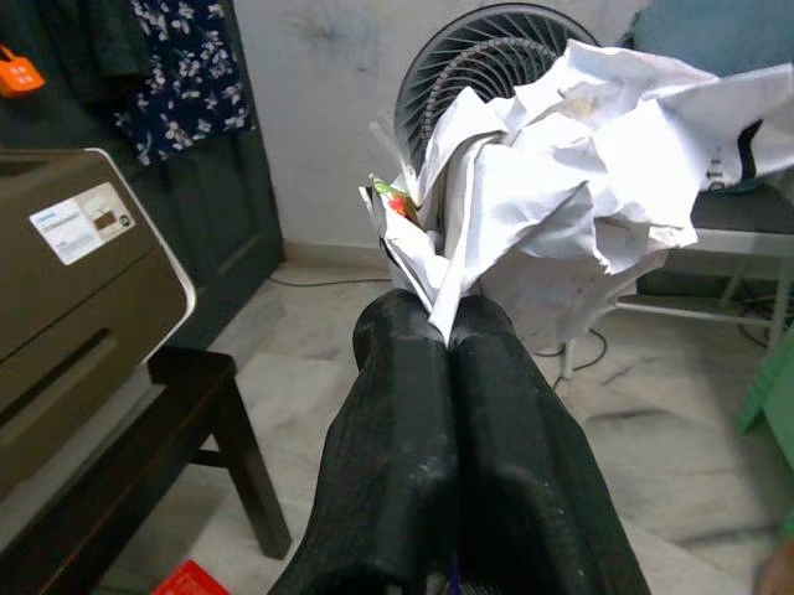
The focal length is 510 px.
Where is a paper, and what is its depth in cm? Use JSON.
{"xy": [558, 191], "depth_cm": 9.4}
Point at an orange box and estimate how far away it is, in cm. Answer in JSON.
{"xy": [22, 86], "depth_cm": 78.1}
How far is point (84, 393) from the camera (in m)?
0.44
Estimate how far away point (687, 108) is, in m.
0.10
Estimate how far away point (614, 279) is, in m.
0.11
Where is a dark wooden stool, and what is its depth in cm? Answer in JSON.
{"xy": [67, 548], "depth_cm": 44.9}
